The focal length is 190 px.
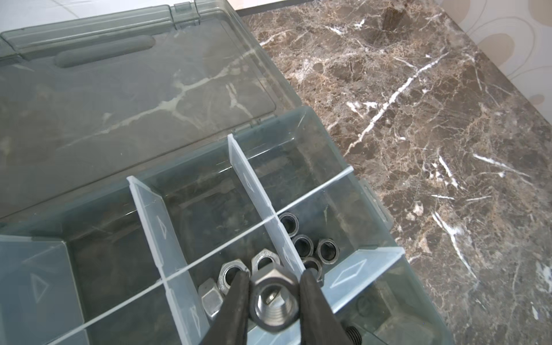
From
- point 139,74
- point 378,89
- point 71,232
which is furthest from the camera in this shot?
point 378,89

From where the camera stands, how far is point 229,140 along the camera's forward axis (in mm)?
143

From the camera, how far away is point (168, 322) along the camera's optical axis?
14.7 centimetres

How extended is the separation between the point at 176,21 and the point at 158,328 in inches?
11.88

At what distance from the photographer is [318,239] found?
0.184 m

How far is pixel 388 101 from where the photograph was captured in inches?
10.25

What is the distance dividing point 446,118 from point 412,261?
7.78 inches

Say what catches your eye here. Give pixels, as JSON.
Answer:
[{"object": "silver nut", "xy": [274, 298]}]

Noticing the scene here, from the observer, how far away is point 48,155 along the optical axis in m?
0.171

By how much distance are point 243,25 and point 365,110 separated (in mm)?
184

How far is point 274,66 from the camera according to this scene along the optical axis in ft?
0.684

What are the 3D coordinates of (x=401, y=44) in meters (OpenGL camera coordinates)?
(0.201, 0.186, -0.303)

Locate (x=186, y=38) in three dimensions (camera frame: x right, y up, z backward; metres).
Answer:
(-0.107, 0.153, -0.237)

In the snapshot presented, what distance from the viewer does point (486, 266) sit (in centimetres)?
20.8

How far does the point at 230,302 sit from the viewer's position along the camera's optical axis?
73mm

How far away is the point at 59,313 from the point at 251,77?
24.5 cm

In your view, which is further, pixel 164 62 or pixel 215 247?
pixel 164 62

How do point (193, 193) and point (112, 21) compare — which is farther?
point (112, 21)
